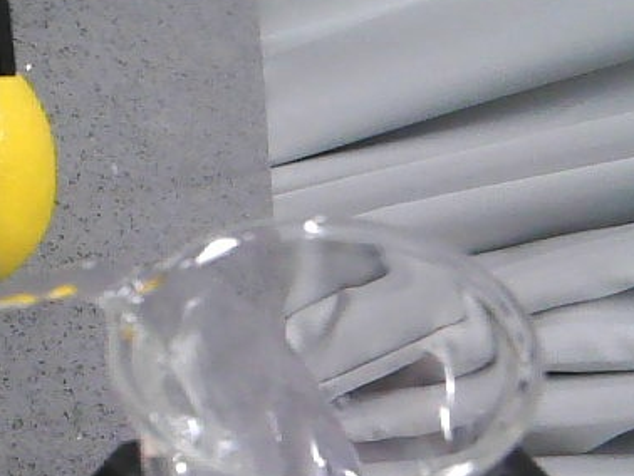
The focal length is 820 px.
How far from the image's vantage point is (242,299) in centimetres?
12.3

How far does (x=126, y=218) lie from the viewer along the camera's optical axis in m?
0.46

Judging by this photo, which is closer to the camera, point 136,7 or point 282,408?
point 282,408

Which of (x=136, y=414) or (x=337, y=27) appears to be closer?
(x=136, y=414)

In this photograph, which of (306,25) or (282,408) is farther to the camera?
(306,25)

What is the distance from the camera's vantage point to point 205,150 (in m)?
0.56

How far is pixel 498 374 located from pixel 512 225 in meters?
0.43

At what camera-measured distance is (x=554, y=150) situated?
54.5cm

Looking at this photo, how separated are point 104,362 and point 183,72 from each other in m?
0.21

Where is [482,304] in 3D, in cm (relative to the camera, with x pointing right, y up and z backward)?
(3.5, -1.4, -17.1)

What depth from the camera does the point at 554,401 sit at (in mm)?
514

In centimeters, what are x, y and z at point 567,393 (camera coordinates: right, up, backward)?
(15.8, -9.8, -51.2)

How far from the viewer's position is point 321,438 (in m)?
0.14

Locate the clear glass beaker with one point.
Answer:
(319, 450)

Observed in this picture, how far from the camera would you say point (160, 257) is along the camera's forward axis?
48.6cm

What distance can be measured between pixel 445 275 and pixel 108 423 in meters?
0.34

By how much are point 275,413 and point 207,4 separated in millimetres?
501

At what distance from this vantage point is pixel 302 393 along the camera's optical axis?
0.13 m
